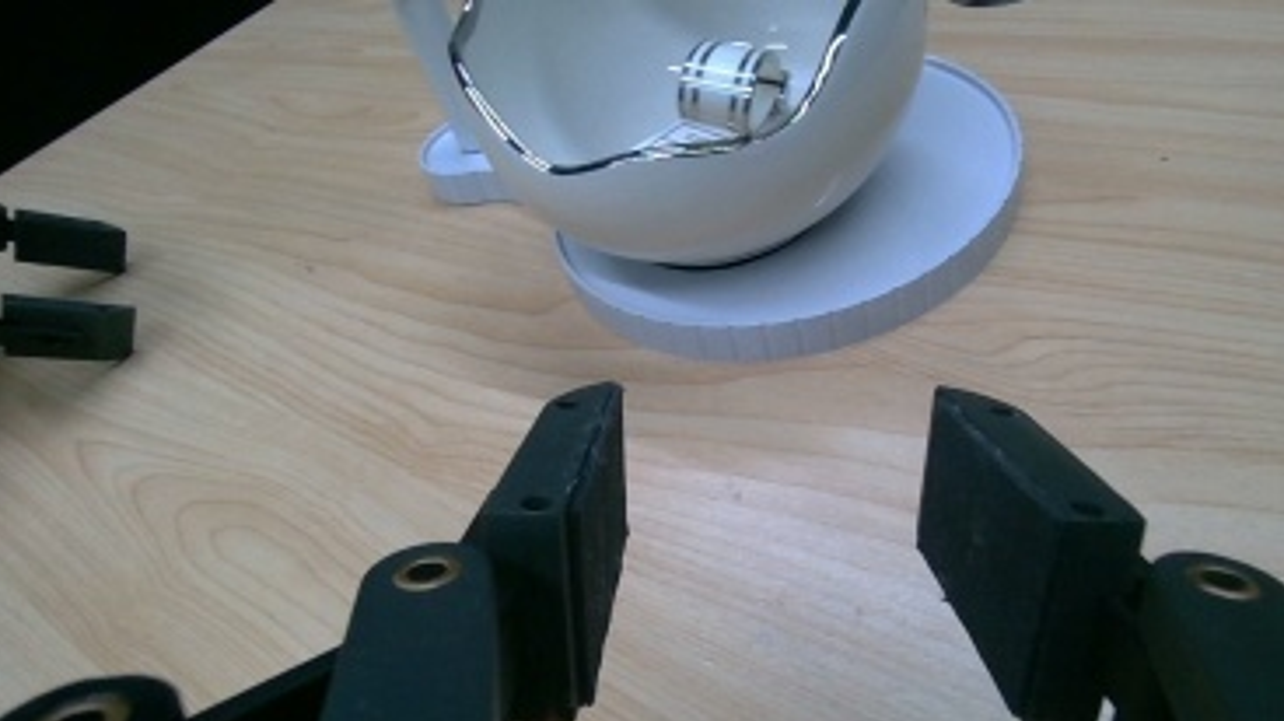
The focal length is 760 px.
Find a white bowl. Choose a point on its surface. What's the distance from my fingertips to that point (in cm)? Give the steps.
Where the fingertips would meet: at (772, 464), depth ~ 11.2 cm
White bowl: at (704, 148), depth ~ 18.5 cm
Forward = object depth - fingertip depth = 18.5 - 11.2 = 7.3 cm
Right of the fingertips ~ -1.1 cm
Down from the fingertips ~ -7.3 cm
Total distance = sqrt(forward**2 + right**2 + down**2) = sqrt(7.3**2 + (-1.1)**2 + (-7.3)**2) = 10.4 cm
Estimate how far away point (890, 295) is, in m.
0.221
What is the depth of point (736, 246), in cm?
22.0
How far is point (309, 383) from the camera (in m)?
0.278
